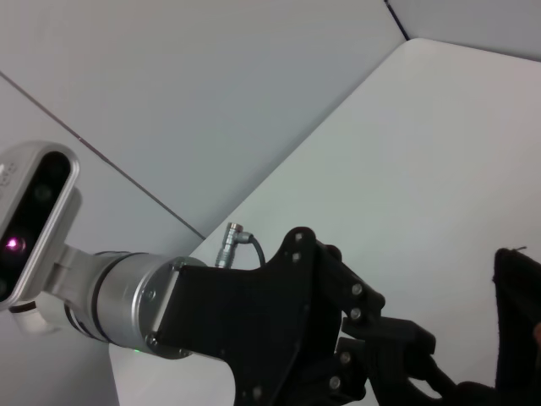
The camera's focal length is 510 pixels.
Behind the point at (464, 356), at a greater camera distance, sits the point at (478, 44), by 23.0 centimeters.
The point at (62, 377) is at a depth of 76.2 centimeters.
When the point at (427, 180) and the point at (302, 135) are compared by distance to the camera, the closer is the point at (427, 180).
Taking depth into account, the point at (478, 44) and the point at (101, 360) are 68.1 centimeters apart.
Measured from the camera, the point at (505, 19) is 54.9 centimeters away.
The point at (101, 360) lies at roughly 77.6 centimeters from the camera.
